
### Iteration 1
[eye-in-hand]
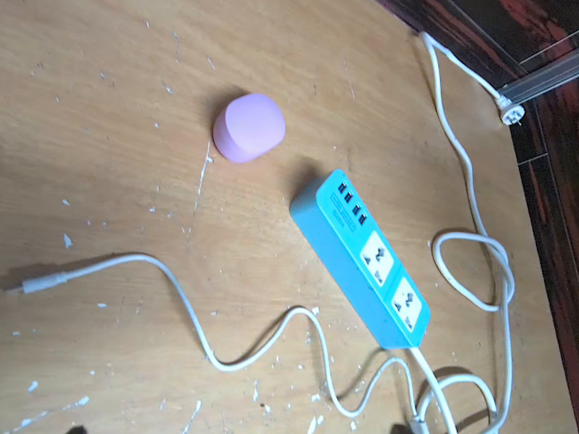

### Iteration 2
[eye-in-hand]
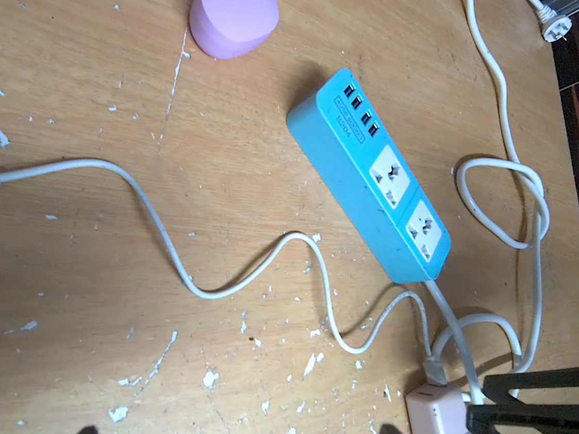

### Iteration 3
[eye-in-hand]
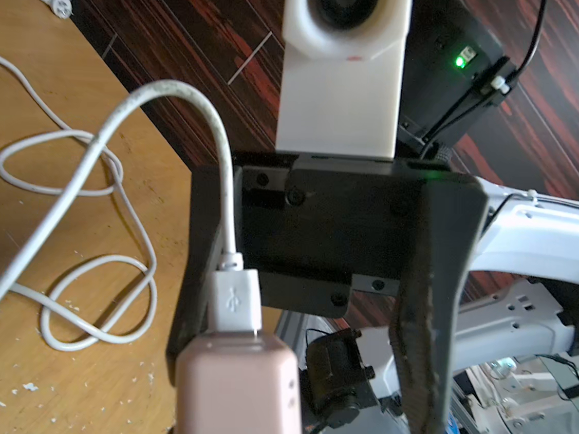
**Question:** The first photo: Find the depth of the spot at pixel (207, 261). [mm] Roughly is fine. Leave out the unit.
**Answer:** 230

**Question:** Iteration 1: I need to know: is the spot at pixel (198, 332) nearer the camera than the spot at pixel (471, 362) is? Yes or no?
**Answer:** yes

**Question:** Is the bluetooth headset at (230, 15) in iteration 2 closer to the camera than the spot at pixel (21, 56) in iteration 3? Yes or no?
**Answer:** yes

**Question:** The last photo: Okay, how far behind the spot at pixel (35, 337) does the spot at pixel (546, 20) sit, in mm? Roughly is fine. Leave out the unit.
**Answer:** 338

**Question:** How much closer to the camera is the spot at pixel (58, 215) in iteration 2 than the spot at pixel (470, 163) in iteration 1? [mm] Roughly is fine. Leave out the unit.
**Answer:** 440

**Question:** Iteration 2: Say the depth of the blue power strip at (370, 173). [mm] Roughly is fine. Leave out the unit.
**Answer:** 256

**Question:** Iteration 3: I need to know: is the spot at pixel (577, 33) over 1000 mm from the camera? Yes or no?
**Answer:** no

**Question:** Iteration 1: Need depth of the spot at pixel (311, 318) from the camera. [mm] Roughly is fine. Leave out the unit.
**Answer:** 280

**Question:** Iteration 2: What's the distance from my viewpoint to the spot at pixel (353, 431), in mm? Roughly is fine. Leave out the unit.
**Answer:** 240

